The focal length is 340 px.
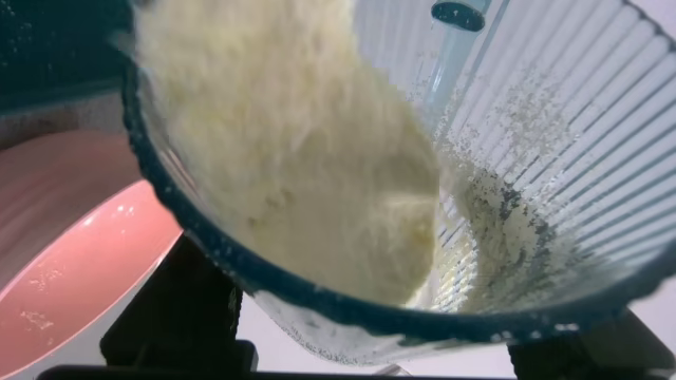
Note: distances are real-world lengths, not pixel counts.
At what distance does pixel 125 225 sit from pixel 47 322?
74mm

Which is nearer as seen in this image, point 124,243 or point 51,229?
point 51,229

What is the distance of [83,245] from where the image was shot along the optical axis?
0.24m

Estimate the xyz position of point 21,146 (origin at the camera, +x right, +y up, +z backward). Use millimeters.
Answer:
(-149, 23, -161)

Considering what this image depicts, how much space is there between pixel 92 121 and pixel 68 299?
12.5 centimetres

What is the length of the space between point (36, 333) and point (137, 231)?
0.08 m

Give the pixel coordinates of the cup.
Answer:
(507, 211)

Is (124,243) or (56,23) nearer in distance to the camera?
(56,23)

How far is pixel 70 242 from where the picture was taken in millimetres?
235

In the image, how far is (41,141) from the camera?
165 millimetres

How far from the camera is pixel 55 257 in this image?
227mm

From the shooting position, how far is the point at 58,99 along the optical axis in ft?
0.26

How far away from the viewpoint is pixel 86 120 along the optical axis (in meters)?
0.19

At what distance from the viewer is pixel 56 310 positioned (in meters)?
0.22

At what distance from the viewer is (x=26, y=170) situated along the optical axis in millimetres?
149

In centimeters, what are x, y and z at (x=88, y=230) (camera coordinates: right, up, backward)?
(-17.6, -2.6, -24.2)

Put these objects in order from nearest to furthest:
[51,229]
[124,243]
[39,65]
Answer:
[39,65]
[51,229]
[124,243]

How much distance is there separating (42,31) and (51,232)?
90 mm
